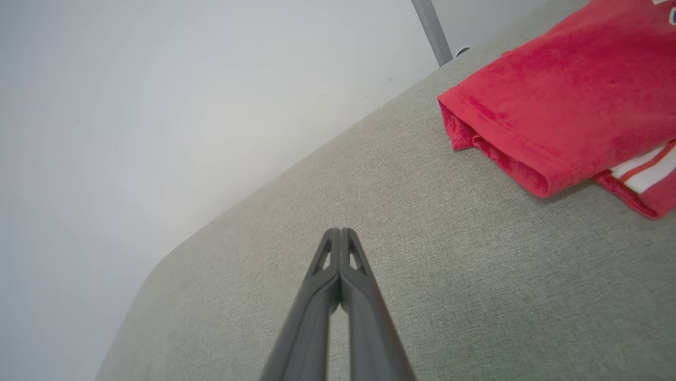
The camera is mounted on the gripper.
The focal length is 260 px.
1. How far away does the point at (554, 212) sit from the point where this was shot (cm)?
The point at (554, 212) sits about 16.5 cm away.
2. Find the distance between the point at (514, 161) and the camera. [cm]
That's 18.9 cm.
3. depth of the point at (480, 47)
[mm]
Somewhere near 350 mm.
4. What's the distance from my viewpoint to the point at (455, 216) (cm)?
It's about 20.4 cm away.
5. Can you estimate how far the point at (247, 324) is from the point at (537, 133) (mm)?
roughly 310 mm
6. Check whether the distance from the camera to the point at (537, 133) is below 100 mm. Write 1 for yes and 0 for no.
0
